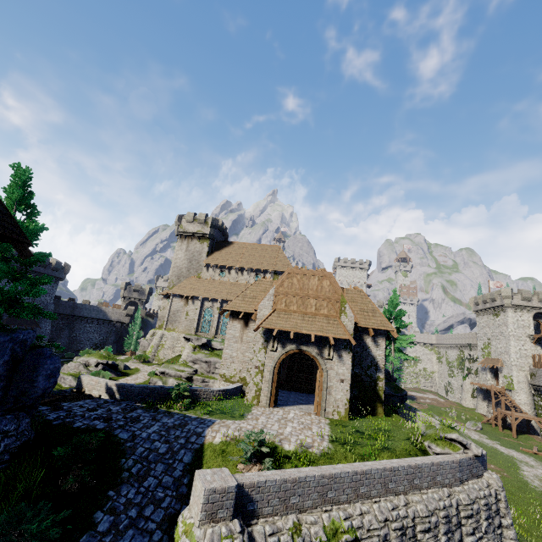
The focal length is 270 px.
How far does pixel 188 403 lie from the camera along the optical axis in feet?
47.2

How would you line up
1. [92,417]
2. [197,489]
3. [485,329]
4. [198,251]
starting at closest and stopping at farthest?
[197,489] < [92,417] < [198,251] < [485,329]

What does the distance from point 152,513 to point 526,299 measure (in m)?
62.2

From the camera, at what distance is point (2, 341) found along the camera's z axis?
900 centimetres

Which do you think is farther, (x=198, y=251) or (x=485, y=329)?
(x=485, y=329)

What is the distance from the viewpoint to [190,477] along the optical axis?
9.46 meters

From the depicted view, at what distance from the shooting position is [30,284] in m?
11.1

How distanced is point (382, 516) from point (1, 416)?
43.2 feet

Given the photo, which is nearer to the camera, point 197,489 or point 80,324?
point 197,489

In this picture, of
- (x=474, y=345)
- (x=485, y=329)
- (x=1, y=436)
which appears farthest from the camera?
(x=474, y=345)

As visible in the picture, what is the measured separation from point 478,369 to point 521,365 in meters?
15.5

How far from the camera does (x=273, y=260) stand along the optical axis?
45.5 metres

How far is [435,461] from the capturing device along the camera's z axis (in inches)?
468

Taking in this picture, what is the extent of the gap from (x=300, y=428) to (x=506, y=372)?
173 feet

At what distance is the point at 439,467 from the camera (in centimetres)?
1193

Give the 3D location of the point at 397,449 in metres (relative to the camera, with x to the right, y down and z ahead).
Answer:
(6.05, 8.52, 12.95)

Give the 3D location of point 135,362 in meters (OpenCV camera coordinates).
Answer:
(-18.04, 12.27, 36.19)

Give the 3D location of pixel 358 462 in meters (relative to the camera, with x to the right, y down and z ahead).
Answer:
(3.42, 7.48, 10.56)

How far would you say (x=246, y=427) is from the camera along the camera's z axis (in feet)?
41.5

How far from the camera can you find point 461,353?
66.6m

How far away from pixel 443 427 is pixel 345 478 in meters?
8.35

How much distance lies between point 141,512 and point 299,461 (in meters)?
5.53
